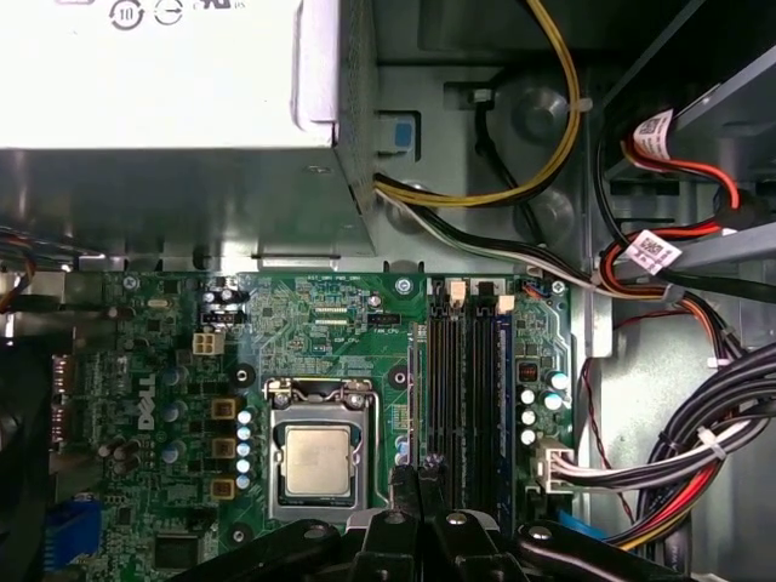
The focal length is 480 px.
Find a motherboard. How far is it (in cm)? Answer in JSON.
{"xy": [257, 403], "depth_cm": 22.7}
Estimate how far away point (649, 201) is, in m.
0.233
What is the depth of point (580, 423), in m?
0.231
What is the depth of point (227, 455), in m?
0.219
